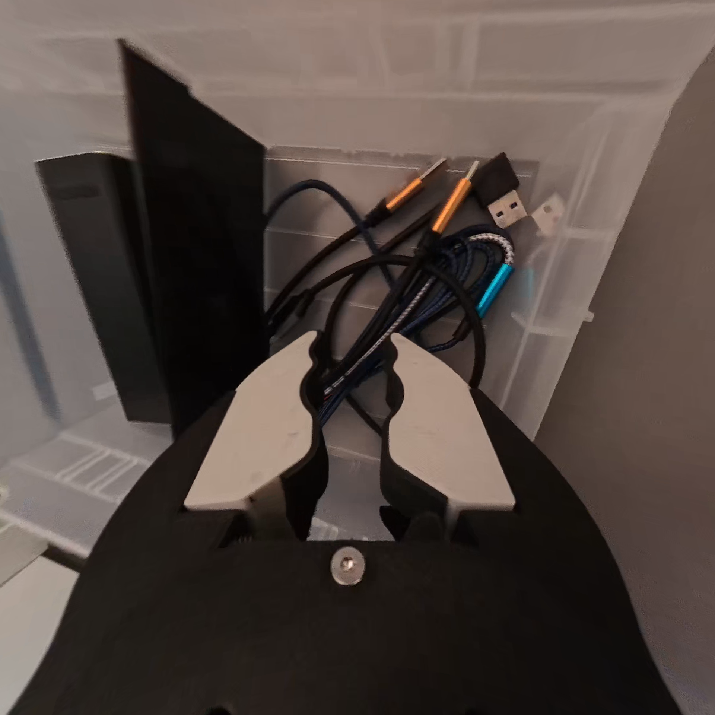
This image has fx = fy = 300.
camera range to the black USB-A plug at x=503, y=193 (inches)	5
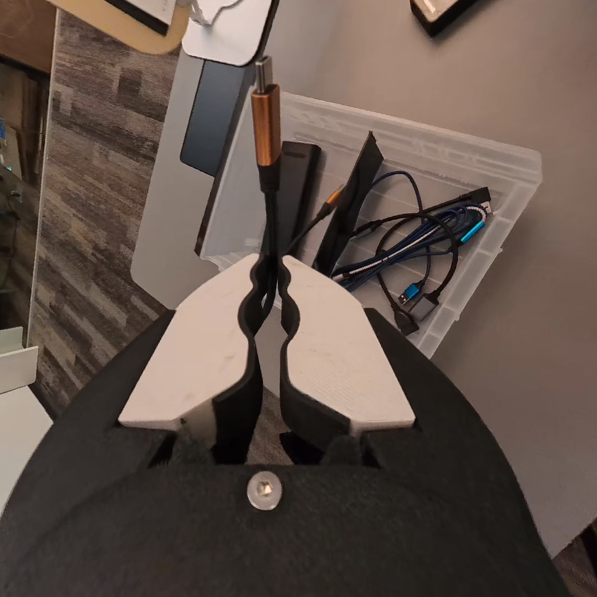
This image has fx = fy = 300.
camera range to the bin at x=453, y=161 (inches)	11
